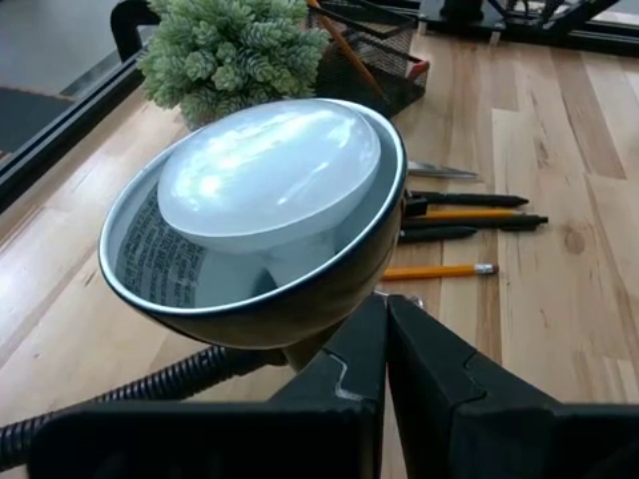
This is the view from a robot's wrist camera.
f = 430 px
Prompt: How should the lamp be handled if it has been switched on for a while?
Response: Let the bulb cool and move the lamp by its flexible neck rather than touching the bulb.

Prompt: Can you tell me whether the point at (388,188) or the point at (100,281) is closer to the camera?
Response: point at (388,188)

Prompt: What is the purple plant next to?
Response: The plant is green, not purple, and it is next to a black mesh holder.

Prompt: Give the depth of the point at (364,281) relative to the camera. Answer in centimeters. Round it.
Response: 15

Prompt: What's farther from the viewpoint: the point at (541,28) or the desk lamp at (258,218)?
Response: point at (541,28)

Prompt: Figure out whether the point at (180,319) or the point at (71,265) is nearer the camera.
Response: point at (180,319)

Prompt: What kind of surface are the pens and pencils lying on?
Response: A light wooden tabletop

